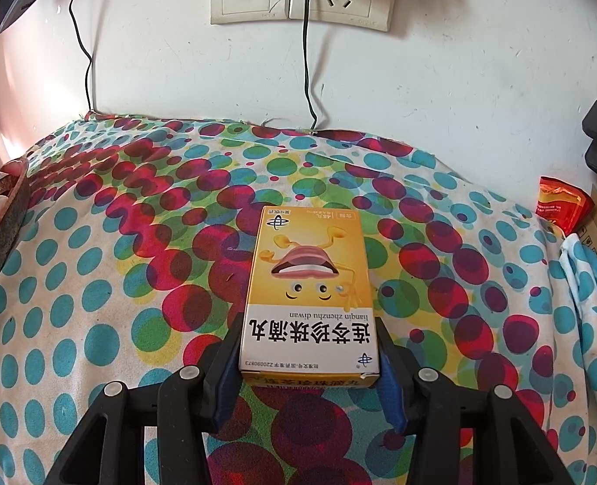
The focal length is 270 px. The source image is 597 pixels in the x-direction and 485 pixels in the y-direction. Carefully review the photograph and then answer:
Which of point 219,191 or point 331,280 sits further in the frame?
point 219,191

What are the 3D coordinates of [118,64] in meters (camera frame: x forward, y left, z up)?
(0.264, 0.265, 0.265)

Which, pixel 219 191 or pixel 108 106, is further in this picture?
pixel 108 106

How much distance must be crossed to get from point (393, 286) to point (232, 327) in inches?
3.80

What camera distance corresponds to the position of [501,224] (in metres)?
0.19

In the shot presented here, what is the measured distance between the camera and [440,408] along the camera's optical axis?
56 mm

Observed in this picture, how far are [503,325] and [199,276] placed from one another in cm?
19.5

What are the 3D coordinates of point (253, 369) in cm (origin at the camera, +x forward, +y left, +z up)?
(8.8, 1.7, -4.5)

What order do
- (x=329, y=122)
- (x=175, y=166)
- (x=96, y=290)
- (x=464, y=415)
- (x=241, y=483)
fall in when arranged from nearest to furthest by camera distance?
1. (x=464, y=415)
2. (x=241, y=483)
3. (x=96, y=290)
4. (x=175, y=166)
5. (x=329, y=122)

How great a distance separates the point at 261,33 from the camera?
0.671 feet

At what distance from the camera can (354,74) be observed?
8.33 inches

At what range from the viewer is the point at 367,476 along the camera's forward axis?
3.26 inches

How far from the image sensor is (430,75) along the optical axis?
0.605ft

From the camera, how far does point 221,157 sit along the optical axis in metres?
0.23

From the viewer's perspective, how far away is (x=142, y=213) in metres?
0.18

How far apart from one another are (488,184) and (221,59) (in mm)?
317

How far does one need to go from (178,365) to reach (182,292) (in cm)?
4.3

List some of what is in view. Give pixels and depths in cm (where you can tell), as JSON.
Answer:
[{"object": "yellow medicine box", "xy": [309, 289], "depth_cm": 10.8}, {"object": "dotted cloth", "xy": [90, 263], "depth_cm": 15.2}, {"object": "orange packet", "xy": [560, 207]}]
